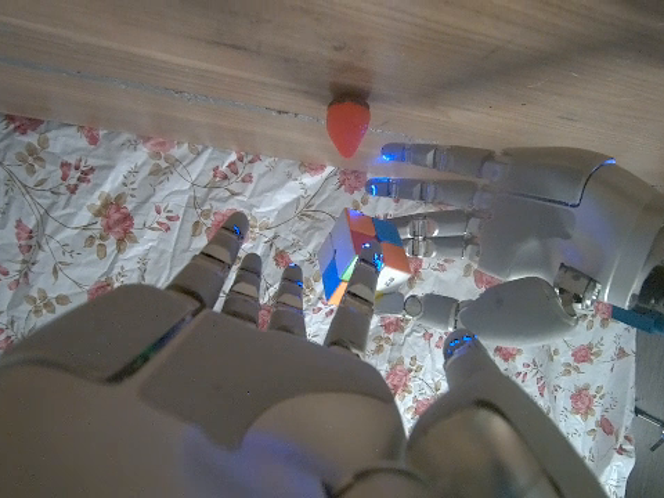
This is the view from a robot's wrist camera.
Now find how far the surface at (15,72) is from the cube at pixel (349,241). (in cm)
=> Approx. 37 centimetres
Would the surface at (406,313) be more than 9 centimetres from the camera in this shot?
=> Yep
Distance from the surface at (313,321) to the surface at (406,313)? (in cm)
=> Approx. 44 centimetres
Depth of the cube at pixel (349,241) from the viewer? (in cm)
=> Approx. 22 centimetres
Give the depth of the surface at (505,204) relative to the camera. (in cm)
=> Approx. 22 centimetres
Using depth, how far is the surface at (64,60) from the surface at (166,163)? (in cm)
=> Approx. 30 centimetres
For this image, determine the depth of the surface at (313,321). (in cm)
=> Approx. 64 centimetres
